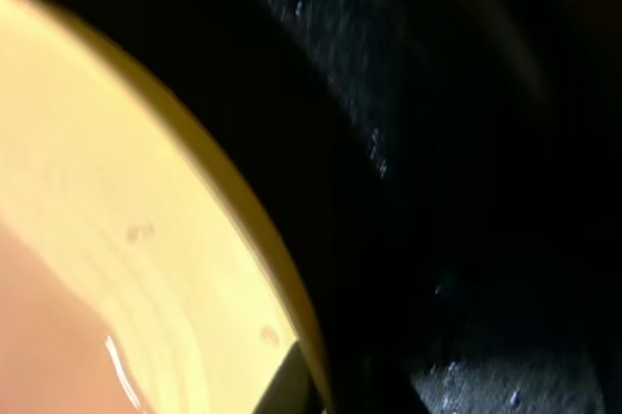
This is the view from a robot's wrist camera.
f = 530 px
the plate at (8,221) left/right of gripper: left
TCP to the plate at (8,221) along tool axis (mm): 22
